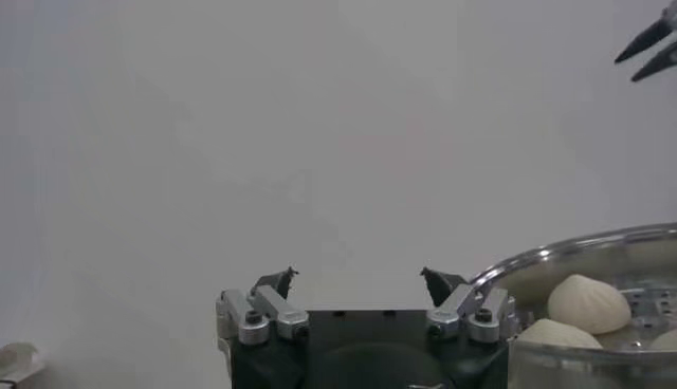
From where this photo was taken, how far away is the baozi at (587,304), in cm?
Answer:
The depth is 36.6 cm.
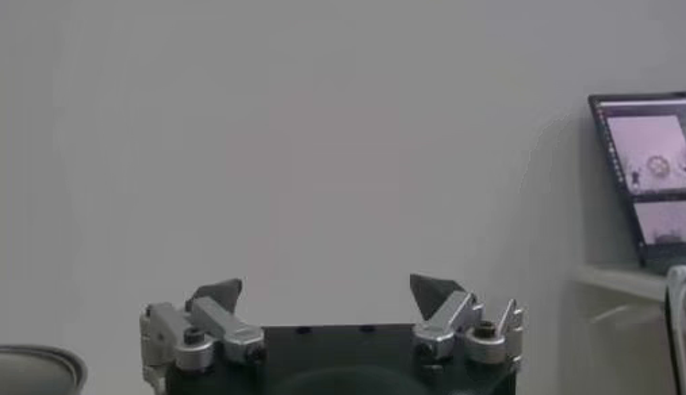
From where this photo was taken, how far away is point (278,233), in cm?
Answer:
The depth is 59.8 cm.
